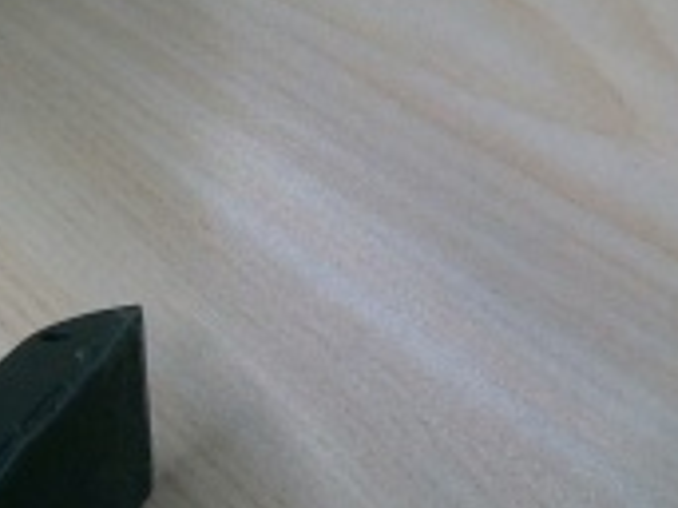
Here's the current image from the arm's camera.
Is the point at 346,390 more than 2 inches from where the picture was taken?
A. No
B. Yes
B.
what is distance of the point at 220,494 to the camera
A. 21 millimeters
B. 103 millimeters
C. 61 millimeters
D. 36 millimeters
B.
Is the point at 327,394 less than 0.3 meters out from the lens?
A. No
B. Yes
B.
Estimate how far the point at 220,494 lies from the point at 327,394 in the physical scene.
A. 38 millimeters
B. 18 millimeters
B.
